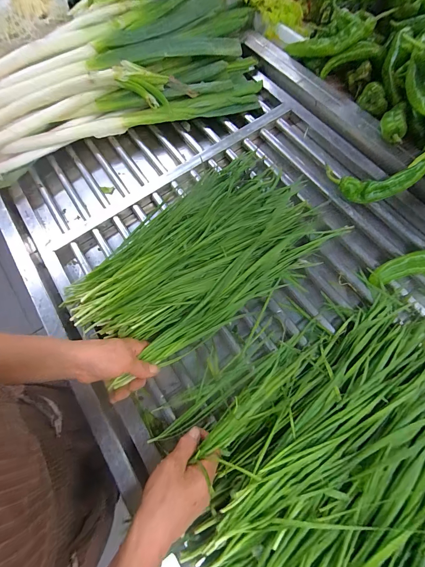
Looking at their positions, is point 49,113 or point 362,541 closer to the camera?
point 362,541

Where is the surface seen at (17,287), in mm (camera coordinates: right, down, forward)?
(-1147, 17, 1616)

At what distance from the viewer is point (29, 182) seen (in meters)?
0.600

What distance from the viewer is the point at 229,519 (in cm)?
33.8

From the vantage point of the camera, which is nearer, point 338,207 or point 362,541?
point 362,541

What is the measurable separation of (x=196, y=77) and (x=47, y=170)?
15.95 inches

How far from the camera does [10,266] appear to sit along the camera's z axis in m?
1.553

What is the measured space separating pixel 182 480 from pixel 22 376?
0.225 m

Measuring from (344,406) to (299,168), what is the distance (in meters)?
0.429

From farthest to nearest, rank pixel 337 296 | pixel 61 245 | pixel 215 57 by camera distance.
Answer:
1. pixel 215 57
2. pixel 61 245
3. pixel 337 296

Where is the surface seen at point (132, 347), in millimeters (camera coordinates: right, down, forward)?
(-112, 87, 393)

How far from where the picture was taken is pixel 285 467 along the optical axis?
0.352m

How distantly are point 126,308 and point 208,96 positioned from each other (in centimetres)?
50.4

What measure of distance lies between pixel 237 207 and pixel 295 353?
0.266 m

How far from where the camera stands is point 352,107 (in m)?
0.588

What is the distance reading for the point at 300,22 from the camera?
73.5 centimetres

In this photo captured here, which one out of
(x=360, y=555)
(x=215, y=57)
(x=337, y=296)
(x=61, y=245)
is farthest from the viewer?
(x=215, y=57)

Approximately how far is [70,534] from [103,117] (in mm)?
746

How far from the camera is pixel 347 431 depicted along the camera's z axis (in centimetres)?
36.5

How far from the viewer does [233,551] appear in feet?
1.114

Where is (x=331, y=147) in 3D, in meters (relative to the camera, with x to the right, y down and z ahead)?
(0.252, -0.291, 0.591)

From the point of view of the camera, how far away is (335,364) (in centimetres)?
42.1

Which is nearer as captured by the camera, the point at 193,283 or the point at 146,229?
the point at 193,283
